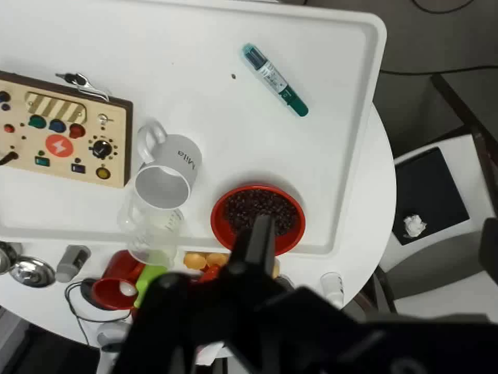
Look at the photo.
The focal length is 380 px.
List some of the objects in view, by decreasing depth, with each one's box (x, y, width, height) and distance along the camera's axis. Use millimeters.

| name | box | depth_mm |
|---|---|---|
| crumpled white paper | [404, 215, 23, 23] | 1162 |
| white chair | [380, 135, 115, 137] | 1046 |
| gray plastic bottle | [55, 245, 36, 38] | 711 |
| red cup | [92, 250, 53, 60] | 705 |
| red bowl | [211, 185, 94, 71] | 664 |
| white mug | [134, 121, 68, 88] | 627 |
| clear glass cup | [117, 187, 67, 82] | 613 |
| green marker | [243, 44, 66, 73] | 534 |

